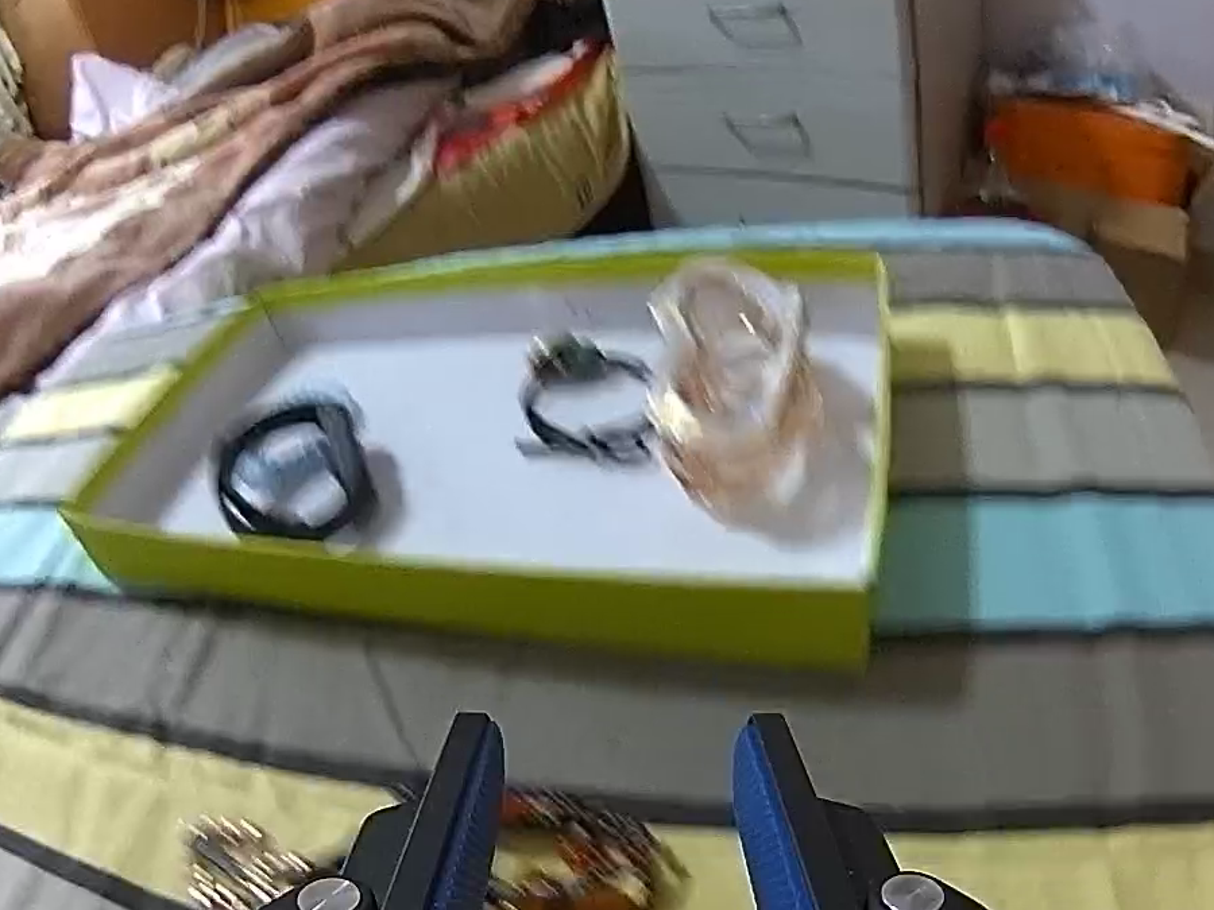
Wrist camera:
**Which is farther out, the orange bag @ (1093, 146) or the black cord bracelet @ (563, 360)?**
orange bag

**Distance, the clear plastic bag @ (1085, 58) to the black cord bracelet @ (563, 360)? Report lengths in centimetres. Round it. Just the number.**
112

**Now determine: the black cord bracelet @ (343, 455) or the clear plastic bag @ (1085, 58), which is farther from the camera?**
clear plastic bag

